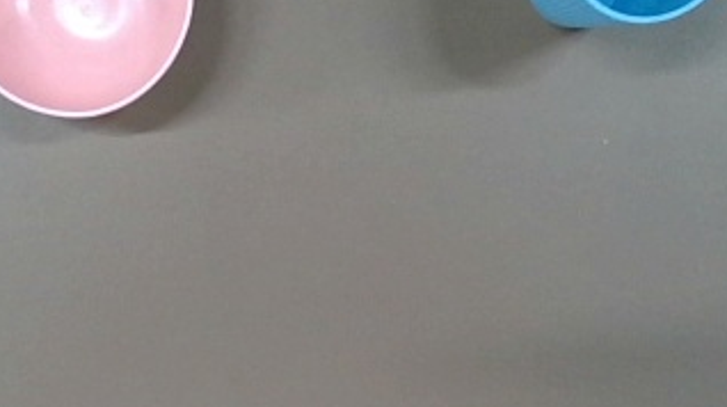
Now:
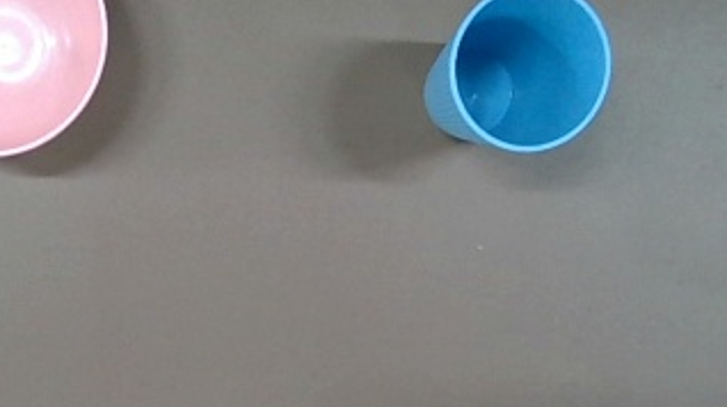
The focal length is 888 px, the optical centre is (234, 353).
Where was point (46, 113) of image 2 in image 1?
[140, 65]
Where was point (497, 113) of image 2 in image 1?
out of view
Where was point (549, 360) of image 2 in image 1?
[695, 251]
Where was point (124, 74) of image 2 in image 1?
[213, 14]
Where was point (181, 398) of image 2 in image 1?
[310, 339]
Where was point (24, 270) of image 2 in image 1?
[136, 230]
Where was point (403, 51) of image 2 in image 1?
out of view
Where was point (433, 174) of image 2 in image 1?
[547, 71]
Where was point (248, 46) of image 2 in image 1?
out of view
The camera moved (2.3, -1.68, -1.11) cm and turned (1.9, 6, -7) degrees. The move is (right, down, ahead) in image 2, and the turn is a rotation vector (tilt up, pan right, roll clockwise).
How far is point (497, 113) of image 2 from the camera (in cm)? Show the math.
In image 1: out of view, so can't triangulate
Depth by eye ≈ 54.7 cm
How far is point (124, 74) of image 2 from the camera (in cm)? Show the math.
In image 1: (213, 14)
Lens distortion: small
Corrected for the turn = (213, 14) rotated by (-1.9, -6, 7) degrees = (160, 40)
Shift in x = 160 − 124 = 36 px
Pixels from centre = 160 − 234 = -74 px
Depth = (focal length × move right − pixels from centre × move ahead) ÷ shift = (888 × 2.3 − (-74) × (-1.11)) ÷ 36 = (2042.4 − 82.14) ÷ 36 = 1960.26 ÷ 36 = 54.5 cm
